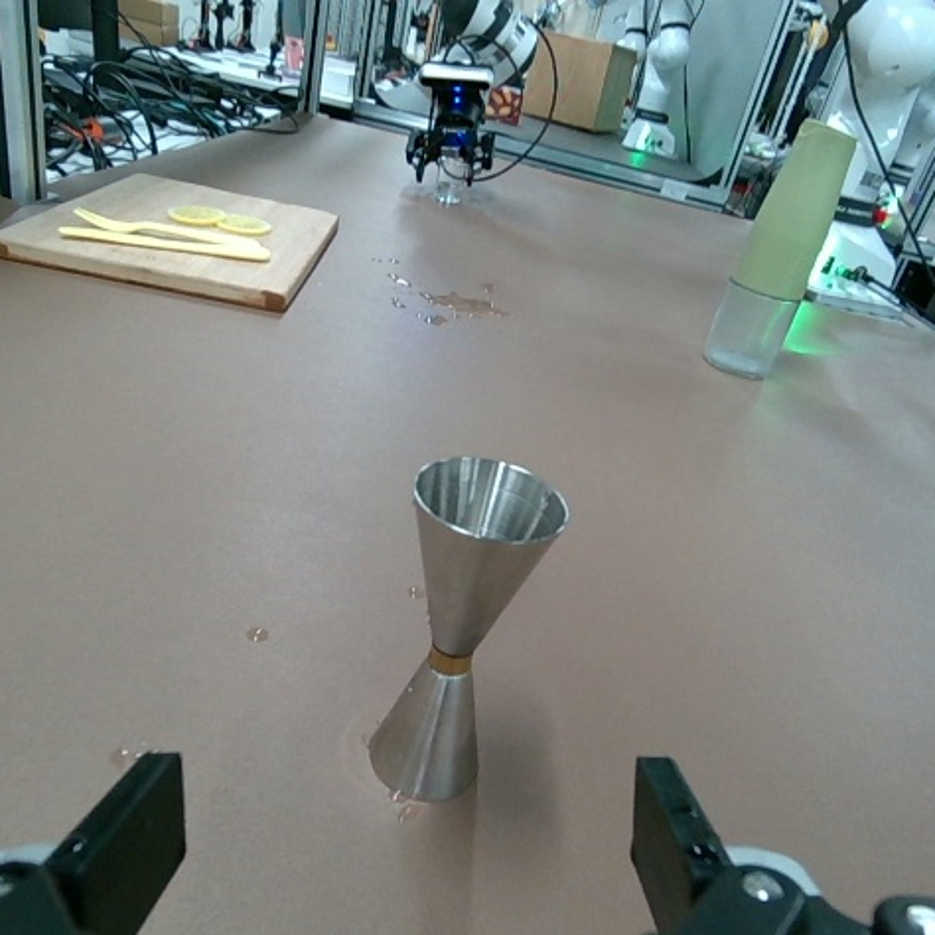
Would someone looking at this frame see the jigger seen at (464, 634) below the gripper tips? No
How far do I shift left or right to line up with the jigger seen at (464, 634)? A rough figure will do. Right: 11 mm
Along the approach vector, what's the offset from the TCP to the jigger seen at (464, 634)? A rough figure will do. About 81 mm
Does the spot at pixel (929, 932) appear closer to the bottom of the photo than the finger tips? Yes
